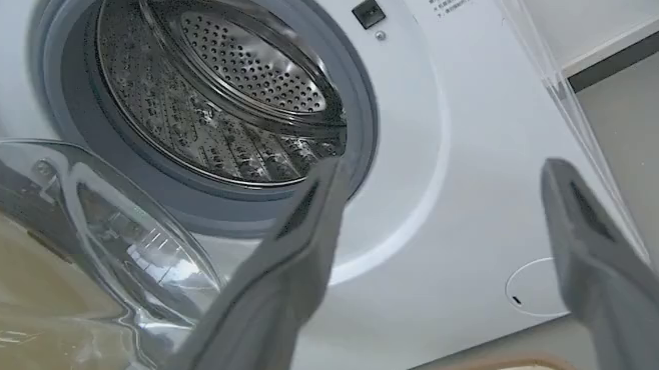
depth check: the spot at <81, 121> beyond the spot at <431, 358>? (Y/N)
N

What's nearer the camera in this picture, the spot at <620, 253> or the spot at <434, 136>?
the spot at <620, 253>

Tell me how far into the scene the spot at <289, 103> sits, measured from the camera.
944 mm

